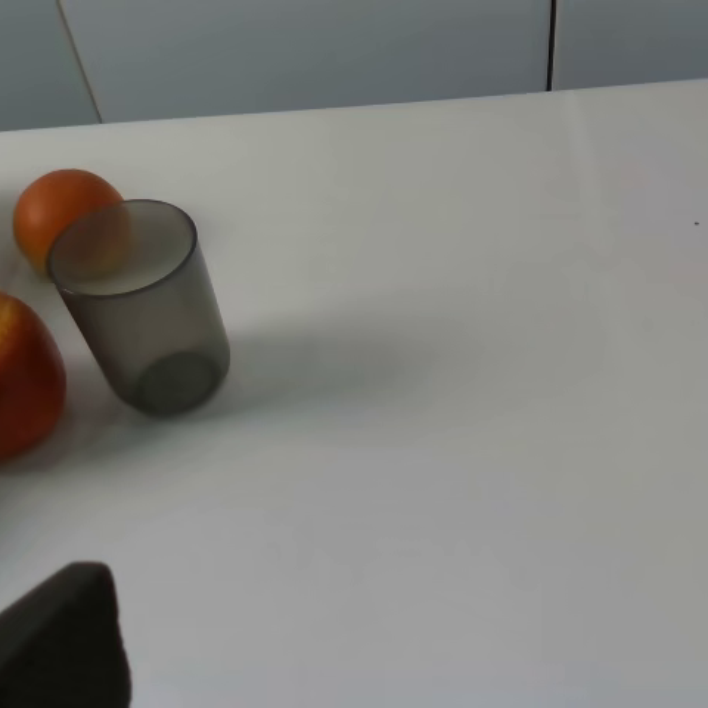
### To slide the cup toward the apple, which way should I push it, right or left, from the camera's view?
Left.

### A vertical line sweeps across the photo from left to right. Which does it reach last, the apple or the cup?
The cup.

